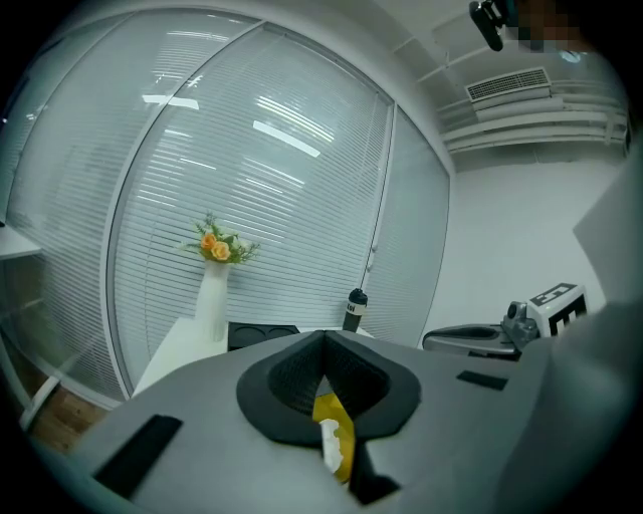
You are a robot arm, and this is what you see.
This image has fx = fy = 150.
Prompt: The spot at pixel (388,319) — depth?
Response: 924 mm.

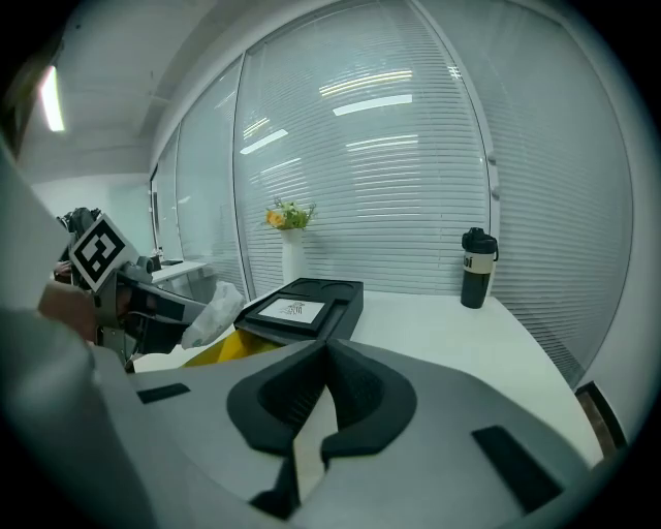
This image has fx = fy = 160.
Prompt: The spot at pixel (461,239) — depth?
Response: 396 mm.

